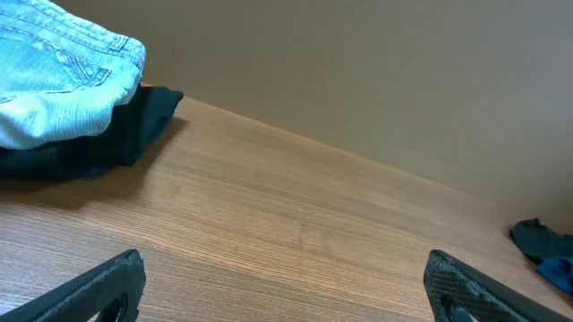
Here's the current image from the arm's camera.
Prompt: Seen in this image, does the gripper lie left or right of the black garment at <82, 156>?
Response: Right

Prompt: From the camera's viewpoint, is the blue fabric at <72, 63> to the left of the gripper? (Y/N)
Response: Y

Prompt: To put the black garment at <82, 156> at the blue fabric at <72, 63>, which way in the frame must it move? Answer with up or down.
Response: Up

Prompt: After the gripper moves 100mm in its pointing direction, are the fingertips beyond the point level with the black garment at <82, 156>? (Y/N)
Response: N

